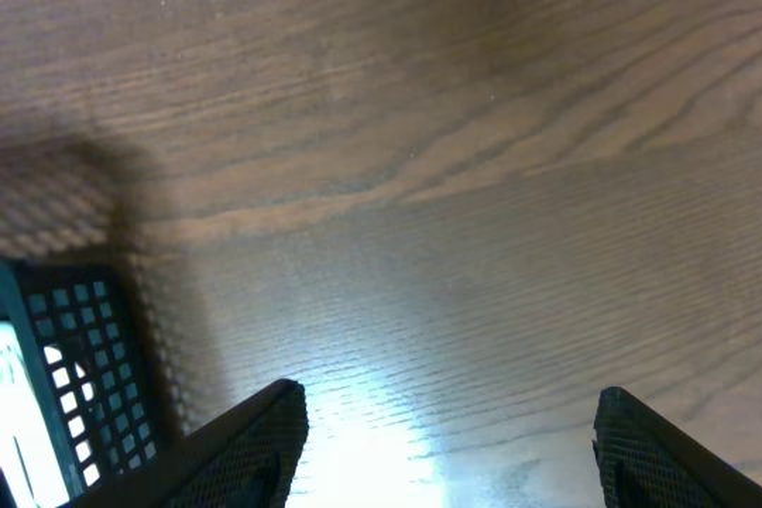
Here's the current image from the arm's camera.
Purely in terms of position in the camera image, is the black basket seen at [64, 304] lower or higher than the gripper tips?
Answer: higher
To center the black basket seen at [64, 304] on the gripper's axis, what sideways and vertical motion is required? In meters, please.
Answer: 0.191 to the left, then 0.046 down
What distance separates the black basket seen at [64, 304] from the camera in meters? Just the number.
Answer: 0.225
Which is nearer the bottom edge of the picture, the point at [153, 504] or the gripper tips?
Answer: the point at [153, 504]
